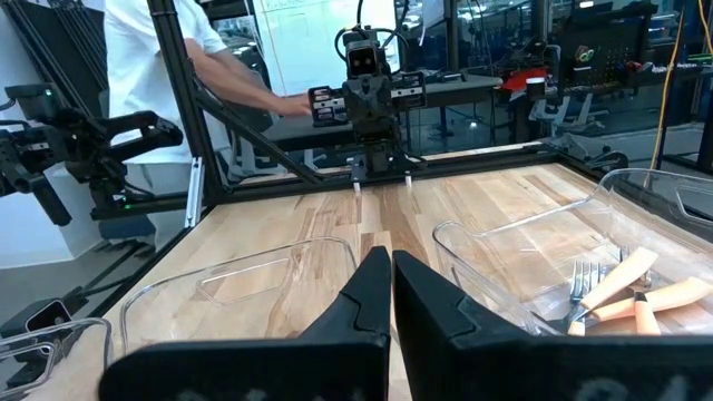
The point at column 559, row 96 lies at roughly two thousand two hundred three millimetres from the camera.
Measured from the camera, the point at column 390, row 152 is seven hundred fifty-nine millimetres away.
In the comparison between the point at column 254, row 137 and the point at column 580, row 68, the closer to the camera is the point at column 254, row 137.
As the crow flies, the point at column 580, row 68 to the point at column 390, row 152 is one thousand eight hundred eighty millimetres.
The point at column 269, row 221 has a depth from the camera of six hundred fifty-three millimetres.
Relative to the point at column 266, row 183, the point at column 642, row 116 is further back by two thousand six hundred eighty-eight millimetres.
